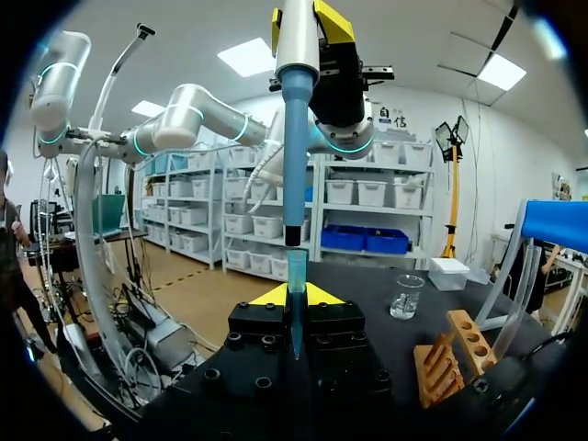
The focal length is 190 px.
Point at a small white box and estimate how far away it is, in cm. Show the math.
Position in the image: (372, 190)
Endpoints: (371, 205), (372, 181)
Size in the image = √((372 - 371)² + (205 - 181)²) = 24 px
Real size ≈ 22.5 cm
Distance from the camera = focal length × real size / size in the image = 190 × 22.5 / 24 = 178.1 cm
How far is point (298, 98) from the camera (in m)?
0.086
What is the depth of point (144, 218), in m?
3.210
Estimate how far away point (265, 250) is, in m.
2.350
